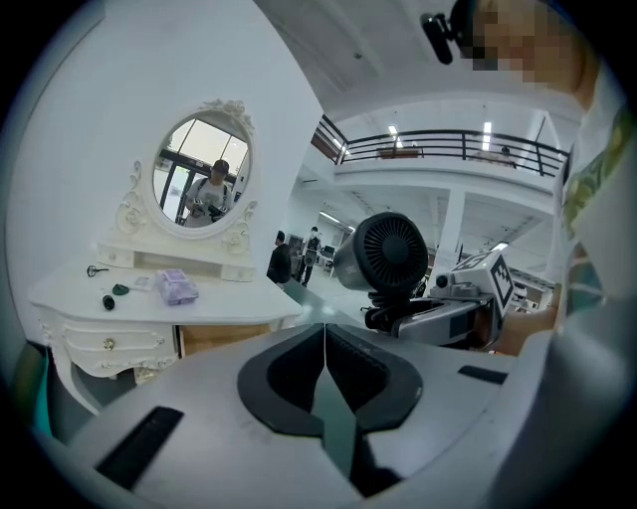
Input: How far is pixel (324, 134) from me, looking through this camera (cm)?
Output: approx. 280.2 centimeters
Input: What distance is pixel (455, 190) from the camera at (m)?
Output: approx. 1.631 meters
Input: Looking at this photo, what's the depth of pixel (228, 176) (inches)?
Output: approx. 25.6 inches
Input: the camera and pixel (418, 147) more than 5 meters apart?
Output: no
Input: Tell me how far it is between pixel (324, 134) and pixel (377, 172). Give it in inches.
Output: approx. 58.6 inches
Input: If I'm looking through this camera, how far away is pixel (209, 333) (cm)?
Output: approx. 42.4 centimeters
